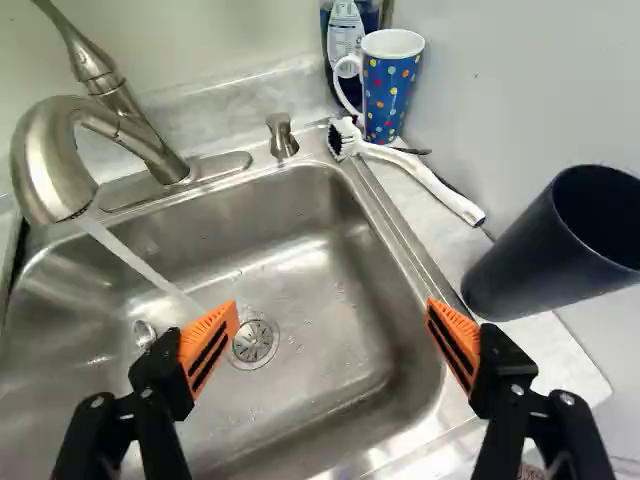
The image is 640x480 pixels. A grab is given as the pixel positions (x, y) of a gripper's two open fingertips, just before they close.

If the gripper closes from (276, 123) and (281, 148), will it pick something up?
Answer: Yes

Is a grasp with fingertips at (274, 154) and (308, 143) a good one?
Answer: No

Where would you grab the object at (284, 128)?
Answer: [[266, 141], [298, 129]]

